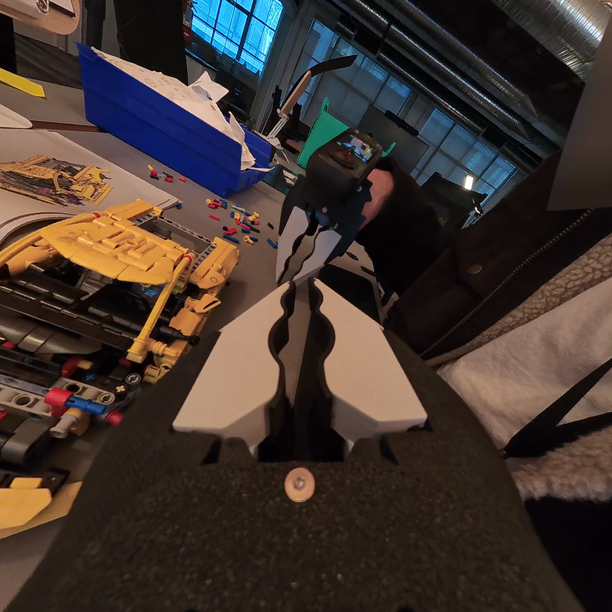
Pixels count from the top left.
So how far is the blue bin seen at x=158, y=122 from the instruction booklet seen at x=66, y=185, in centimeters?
22.7cm
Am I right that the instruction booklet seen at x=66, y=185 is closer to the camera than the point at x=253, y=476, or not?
no
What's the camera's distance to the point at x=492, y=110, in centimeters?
454.9cm
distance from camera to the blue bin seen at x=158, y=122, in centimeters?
43.3cm
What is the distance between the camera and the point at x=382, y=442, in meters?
0.062m
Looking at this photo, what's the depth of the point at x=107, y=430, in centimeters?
14.7cm
